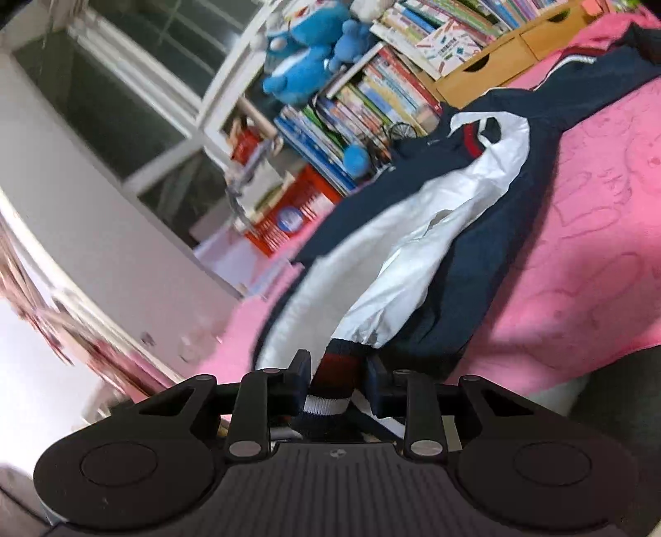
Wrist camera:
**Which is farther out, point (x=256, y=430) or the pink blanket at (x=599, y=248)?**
the pink blanket at (x=599, y=248)

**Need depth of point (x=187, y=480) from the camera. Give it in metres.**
around 0.044 m

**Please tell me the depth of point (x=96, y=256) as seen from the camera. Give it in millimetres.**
around 653 mm

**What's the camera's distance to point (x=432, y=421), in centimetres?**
around 6.4 cm

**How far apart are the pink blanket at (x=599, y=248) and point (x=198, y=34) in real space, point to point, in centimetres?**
around 133.9 cm

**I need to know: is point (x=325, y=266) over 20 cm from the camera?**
yes

